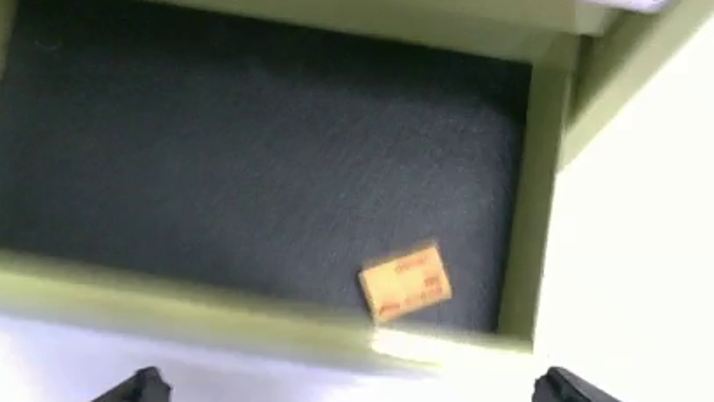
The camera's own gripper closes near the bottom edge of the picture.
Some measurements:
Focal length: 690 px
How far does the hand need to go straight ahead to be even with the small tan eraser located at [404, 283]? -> Roughly 10.0 centimetres.
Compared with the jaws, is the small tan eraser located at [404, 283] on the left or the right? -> Right for the small tan eraser located at [404, 283].
